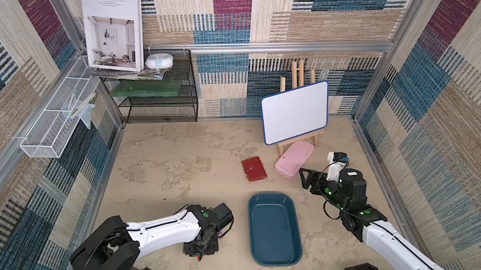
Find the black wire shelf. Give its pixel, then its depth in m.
(182, 108), 1.216 m
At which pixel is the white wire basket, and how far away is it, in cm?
(48, 136), 71.8 cm
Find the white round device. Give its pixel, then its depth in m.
(154, 61), 0.869 m
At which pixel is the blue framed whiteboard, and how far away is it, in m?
(300, 112), 0.954 m
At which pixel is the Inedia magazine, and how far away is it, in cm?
(114, 40), 81.0 cm
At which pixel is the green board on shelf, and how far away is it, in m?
(123, 88), 1.018 m
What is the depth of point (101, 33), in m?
0.807
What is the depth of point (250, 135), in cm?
117.2
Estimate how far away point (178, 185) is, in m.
1.006
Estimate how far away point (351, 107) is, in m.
1.242
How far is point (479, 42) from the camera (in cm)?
64.9
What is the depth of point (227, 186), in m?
0.988
